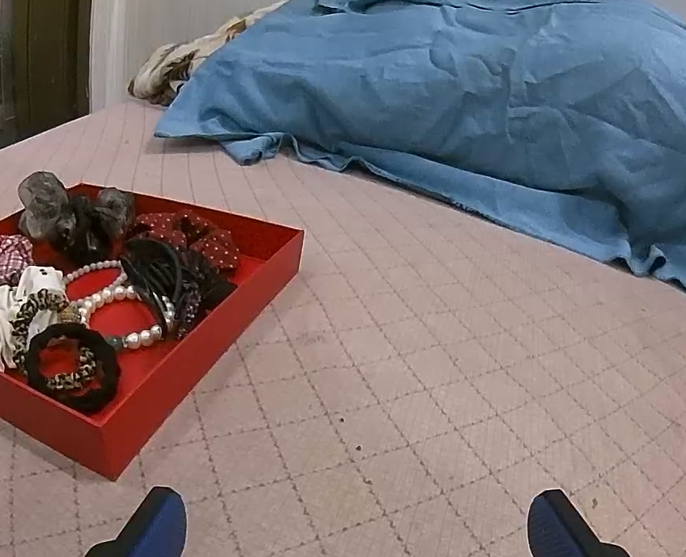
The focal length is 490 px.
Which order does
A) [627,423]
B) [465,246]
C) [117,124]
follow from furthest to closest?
[117,124]
[465,246]
[627,423]

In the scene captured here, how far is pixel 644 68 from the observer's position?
0.50 meters

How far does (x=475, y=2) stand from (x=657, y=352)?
2.293 ft

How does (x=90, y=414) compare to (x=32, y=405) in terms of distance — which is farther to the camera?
(x=90, y=414)

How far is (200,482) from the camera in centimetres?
19.5

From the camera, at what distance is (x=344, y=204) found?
53.0cm

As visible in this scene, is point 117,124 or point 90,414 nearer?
point 90,414

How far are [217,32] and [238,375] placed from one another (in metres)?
0.85

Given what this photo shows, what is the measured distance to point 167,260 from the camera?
11.42 inches

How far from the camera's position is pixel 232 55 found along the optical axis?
0.73 meters

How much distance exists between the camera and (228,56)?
73.1cm

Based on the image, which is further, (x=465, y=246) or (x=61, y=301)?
(x=465, y=246)

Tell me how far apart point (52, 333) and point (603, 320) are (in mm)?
421

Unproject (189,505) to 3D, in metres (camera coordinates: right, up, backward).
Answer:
(-0.067, -0.094, -0.183)

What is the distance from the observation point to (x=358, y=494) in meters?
0.20

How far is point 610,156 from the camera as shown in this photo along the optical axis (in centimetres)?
52.9

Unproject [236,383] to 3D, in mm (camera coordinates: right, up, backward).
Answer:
(-59, -57, -260)

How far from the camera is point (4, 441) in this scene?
0.19 m

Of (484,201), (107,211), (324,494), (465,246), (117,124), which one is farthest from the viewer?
(117,124)

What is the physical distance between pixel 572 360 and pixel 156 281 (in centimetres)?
29.5

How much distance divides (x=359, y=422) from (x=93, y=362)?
149mm

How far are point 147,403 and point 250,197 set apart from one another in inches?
13.62

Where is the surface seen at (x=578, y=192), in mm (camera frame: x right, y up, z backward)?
(301, 121, -573)
